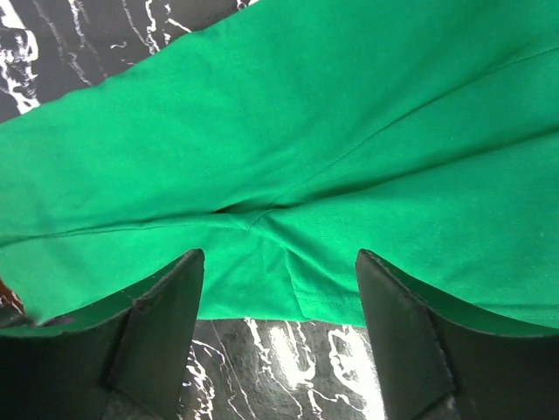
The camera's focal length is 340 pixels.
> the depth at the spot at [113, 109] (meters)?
Close to 0.245 m.
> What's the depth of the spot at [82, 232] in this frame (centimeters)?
About 32.0 cm from the camera.
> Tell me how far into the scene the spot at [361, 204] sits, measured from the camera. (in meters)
The depth is 0.203 m.
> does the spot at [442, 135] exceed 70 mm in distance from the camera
Yes.
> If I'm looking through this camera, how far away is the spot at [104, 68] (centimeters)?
About 23.8 cm from the camera.
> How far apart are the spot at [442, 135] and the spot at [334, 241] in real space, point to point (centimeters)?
Close to 9.0 cm.
